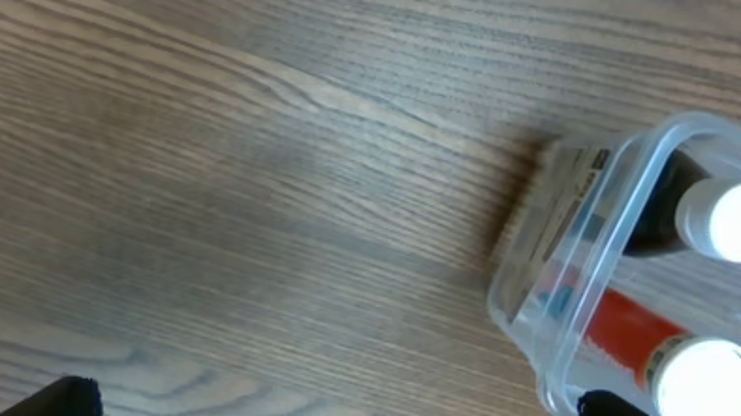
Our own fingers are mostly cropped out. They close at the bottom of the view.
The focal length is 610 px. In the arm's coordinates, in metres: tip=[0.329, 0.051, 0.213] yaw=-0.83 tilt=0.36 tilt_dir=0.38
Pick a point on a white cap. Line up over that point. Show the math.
White cap: at (728, 211)
Spot straight below the gripper: (275, 209)
Offset right in the image ≈ 0.157 m
Offset up in the image ≈ 0.015 m
Image right, in the arm's axes = (cos(yaw), sin(yaw)) = (cos(-0.83), sin(-0.83)) = (0.675, -0.738)
Image up, in the arm's axes = (-sin(yaw), cos(yaw)) = (0.738, 0.675)
Move = offset right · image right + offset up · image up = 0.157 · (0.675, -0.738) + 0.015 · (0.738, 0.675) = (0.117, -0.106) m
New position = tip + move = (0.329, 0.051) + (0.117, -0.106) = (0.446, -0.055) m
Distance to move = √(0.117² + (-0.106)²) = 0.158 m
Lined up already (within 0.02 m)? 0.158 ≥ 0.02, so no
